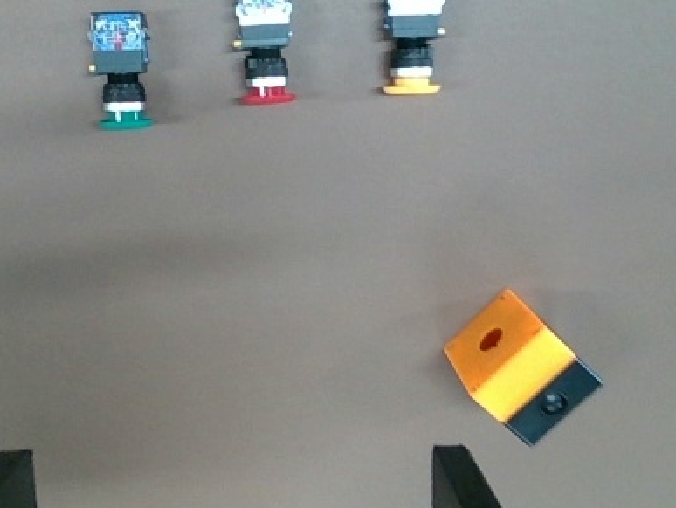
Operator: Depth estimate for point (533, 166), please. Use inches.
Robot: 20.4 in
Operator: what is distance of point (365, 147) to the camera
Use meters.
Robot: 0.497 m
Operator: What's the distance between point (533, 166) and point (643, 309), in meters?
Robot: 0.157 m
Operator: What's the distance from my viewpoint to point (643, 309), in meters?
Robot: 0.569 m
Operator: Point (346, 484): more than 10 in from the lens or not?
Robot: Yes
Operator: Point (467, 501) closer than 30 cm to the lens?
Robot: Yes
